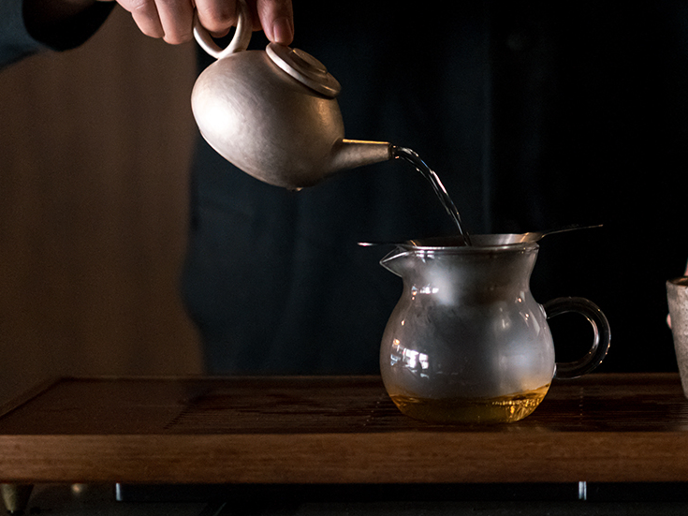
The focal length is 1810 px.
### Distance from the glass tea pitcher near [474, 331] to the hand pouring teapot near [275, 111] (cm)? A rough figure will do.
That's roughly 15 centimeters.

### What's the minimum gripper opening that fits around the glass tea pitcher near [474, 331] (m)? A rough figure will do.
About 0.11 meters.

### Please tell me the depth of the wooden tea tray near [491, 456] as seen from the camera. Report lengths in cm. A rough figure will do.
Its depth is about 89 centimeters.

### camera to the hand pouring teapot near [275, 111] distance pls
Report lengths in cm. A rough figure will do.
94 centimeters from the camera.

